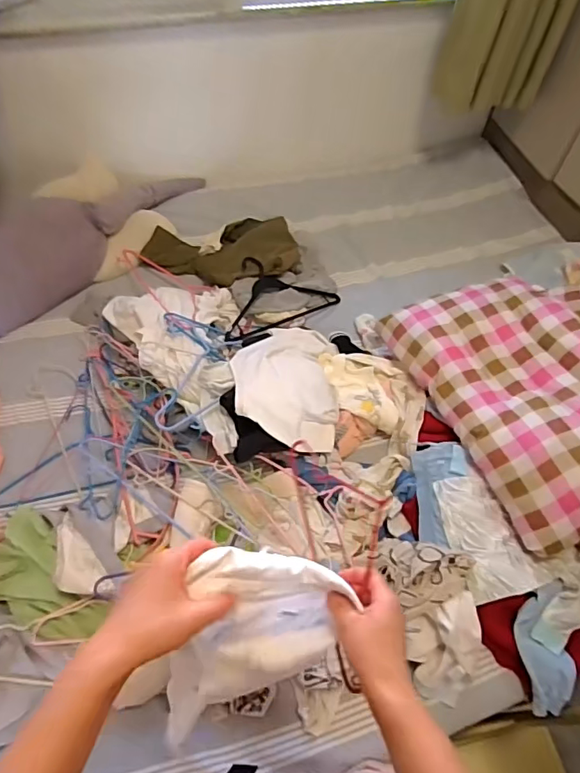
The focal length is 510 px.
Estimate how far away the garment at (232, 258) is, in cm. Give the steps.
Opposite edges: (144, 257), (297, 243)
Actual span ≈ 40.8 cm
Span in the image = √((297 − 144)² + (257 − 243)²) = 154 px
Distance from the camera = focal length × actual span ÷ span in the image = 510 × 40.8 ÷ 154 = 135.1 cm
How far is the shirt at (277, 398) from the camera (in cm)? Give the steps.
Opposite edges: (297, 327), (297, 450)
Actual span ≈ 26.4 cm
Span in the image = 450 − 327 = 123 px
Distance from the camera = focal length × actual span ÷ span in the image = 510 × 26.4 ÷ 123 = 109.5 cm
